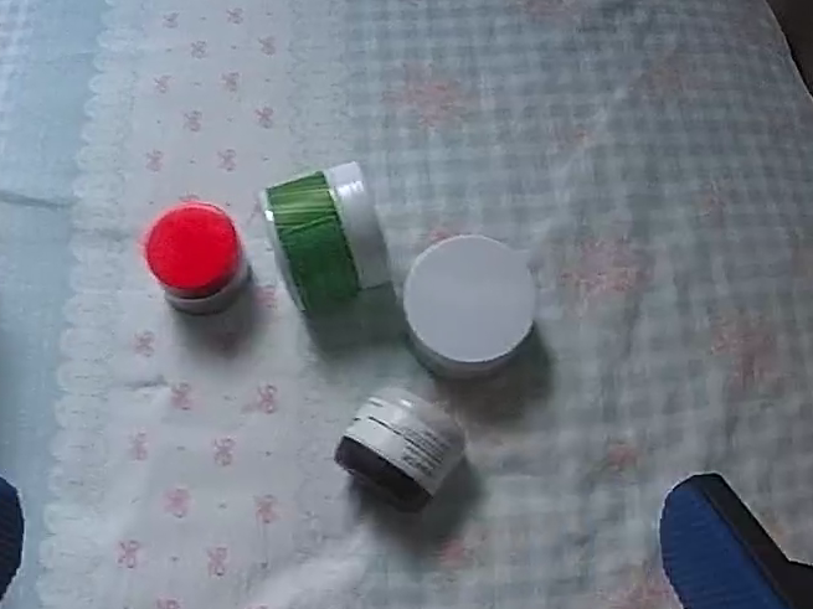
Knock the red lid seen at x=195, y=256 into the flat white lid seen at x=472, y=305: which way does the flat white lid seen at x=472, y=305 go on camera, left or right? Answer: Right
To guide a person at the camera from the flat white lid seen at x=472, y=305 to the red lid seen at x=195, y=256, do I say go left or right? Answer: Left
